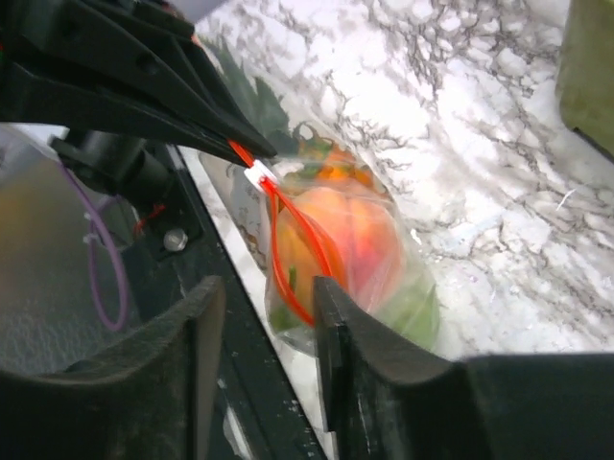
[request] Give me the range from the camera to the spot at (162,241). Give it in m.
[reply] ~0.497 metres.
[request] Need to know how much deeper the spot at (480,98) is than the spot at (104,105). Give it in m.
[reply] ~0.263 metres.
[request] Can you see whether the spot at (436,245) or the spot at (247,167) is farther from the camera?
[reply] The spot at (436,245).
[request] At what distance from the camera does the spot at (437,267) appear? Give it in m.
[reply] ~0.390 metres.
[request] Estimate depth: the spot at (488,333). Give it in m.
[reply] ~0.357 metres.
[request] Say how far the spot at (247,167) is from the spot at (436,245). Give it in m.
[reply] ~0.241 metres.
